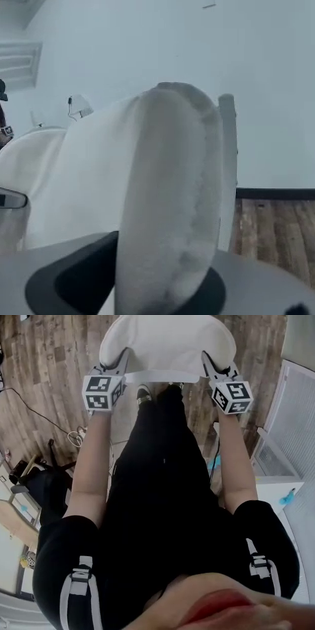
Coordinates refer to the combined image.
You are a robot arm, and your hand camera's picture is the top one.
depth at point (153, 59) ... 1066 millimetres
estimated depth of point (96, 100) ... 1450 millimetres
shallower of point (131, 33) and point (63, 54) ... point (131, 33)
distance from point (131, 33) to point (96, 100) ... 733 millimetres
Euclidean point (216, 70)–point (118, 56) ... 813 millimetres
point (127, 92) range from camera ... 1277 millimetres
